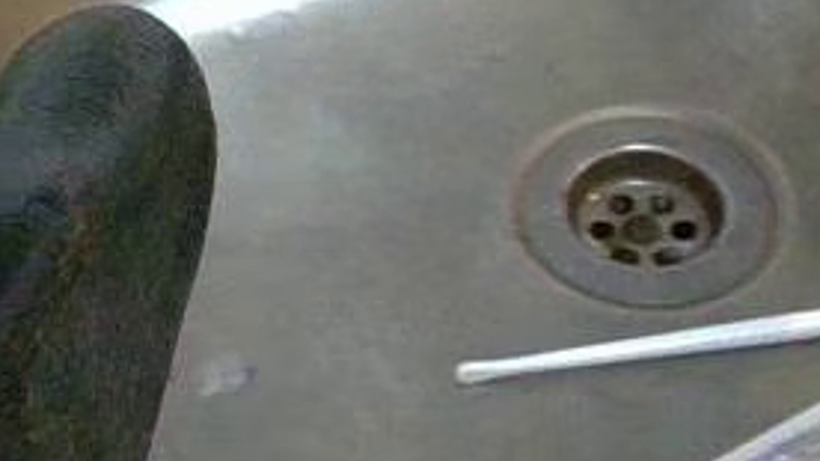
| width of the drain at (x=646, y=209) | 3.2 inches |
